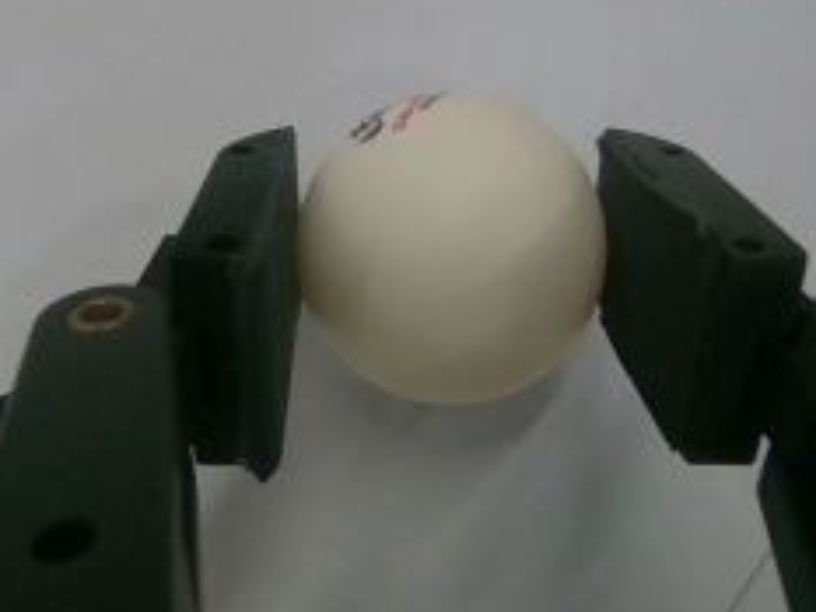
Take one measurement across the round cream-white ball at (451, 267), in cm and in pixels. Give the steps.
Real span ≈ 3.5 cm
Opposite edges: (451, 96), (451, 403)
Span in the image = 403 − 96 = 307 px
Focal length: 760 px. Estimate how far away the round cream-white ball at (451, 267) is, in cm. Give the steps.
Distance from the camera = focal length × real span ÷ span in the image = 760 × 3.5 ÷ 307 = 8.7 cm
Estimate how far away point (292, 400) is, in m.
0.113
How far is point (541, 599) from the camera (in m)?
0.107
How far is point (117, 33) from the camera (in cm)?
12.9
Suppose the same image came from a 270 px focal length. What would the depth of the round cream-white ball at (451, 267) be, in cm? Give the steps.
Distance from the camera = focal length × real span ÷ span in the image = 270 × 3.5 ÷ 307 = 3.1 cm
